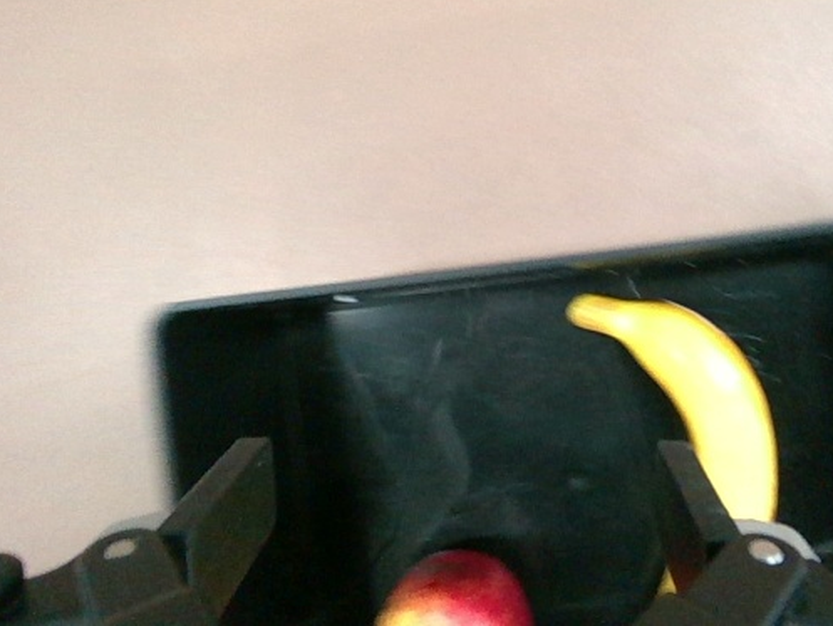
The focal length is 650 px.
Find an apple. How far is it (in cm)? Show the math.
Location: (456, 588)
Endpoints: (396, 587), (520, 587)
Apparent size = 520 − 396 = 124 px
Physical size ≈ 5.7 cm
Distance = focal length × physical size ÷ apparent size = 650 × 5.7 ÷ 124 = 29.9 cm
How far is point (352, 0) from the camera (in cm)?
34.9
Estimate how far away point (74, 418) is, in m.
0.363
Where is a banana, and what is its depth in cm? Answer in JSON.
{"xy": [691, 358], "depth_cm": 29.1}
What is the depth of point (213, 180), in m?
0.357
